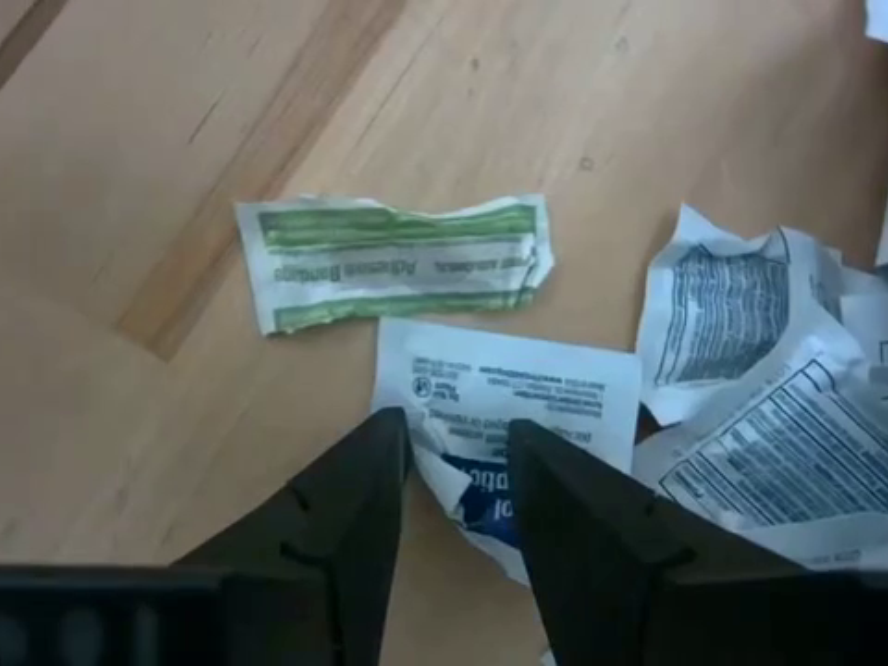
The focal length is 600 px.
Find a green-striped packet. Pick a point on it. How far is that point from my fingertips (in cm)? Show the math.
Where the fingertips would meet: at (445, 443), depth ≈ 11.0 cm
Green-striped packet: at (394, 263), depth ≈ 10.5 cm
Forward = object depth - fingertip depth = 10.5 - 11.0 = -0.5 cm
Right of the fingertips ≈ -0.9 cm
Down from the fingertips ≈ -3.2 cm
Distance = √(forward² + right² + down²) = √((-0.5)² + (-0.9)² + (-3.2)²) = 3.4 cm
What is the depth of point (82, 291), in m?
0.093
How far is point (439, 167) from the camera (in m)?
0.107
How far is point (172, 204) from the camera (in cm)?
9.6
